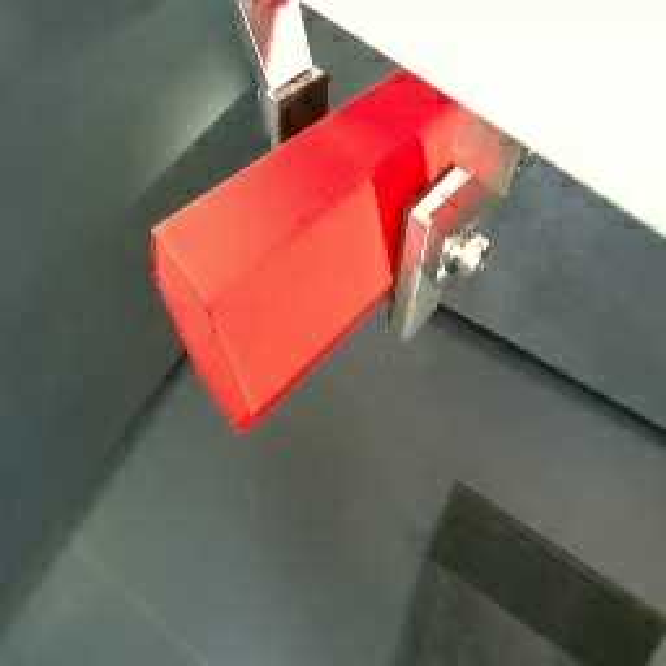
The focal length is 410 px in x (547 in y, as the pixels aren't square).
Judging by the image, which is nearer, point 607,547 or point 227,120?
point 607,547

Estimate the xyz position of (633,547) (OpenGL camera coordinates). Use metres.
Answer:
(0.204, -0.105, -0.267)

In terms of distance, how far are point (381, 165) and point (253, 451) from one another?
0.202 m

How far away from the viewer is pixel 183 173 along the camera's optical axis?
1.024 ft

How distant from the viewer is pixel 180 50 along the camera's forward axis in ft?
1.032

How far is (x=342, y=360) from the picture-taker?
12.67 inches

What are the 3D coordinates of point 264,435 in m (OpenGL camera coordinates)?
(-0.043, -0.053, -0.290)

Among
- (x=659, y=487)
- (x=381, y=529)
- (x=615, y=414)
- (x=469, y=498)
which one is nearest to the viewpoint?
(x=469, y=498)

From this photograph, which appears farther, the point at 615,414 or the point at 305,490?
the point at 615,414

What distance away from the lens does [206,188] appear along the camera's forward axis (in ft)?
1.070

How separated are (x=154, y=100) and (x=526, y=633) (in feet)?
1.189

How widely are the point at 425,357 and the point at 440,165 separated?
0.202 m

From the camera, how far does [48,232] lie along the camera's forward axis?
0.250 meters

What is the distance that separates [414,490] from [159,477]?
172 millimetres

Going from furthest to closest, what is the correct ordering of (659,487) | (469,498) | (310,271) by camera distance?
(659,487) > (469,498) > (310,271)

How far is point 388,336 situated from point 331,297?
225mm

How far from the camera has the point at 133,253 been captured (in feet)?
0.935

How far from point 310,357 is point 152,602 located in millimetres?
195

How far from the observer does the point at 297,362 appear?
0.113 meters

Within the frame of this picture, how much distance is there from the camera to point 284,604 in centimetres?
24.2

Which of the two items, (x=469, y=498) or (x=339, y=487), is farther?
(x=339, y=487)

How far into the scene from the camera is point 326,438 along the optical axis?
0.292 m

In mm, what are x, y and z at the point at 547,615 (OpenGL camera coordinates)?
(128, -121, -232)
